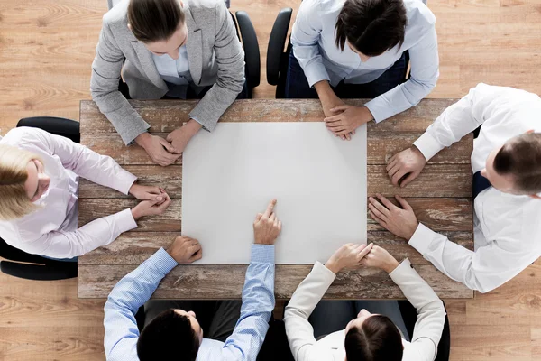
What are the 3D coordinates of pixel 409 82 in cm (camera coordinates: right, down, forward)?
(48, -34, 154)

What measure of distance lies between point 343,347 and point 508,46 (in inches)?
68.9

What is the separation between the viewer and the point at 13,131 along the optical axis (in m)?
1.41

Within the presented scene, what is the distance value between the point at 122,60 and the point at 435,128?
42.7 inches

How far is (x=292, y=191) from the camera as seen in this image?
152cm

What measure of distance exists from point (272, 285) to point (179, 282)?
0.31 metres

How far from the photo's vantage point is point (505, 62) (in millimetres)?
2277

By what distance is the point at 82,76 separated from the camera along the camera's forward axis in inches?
90.6

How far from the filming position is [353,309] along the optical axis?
178 cm

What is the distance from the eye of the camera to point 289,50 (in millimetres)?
1854

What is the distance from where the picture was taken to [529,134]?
4.06ft

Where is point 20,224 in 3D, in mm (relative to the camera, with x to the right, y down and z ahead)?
(-772, 135, 1374)

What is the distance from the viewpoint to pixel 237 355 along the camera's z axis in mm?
1439

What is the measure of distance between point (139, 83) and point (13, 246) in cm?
74

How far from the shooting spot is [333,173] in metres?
1.53

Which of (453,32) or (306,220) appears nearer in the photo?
(306,220)

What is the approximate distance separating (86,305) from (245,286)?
1.11 metres

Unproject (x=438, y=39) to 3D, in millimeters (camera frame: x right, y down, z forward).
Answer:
(859, -720, 2273)

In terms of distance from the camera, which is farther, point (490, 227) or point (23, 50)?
point (23, 50)

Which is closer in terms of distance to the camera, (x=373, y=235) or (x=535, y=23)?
(x=373, y=235)

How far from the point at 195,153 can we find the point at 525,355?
184cm
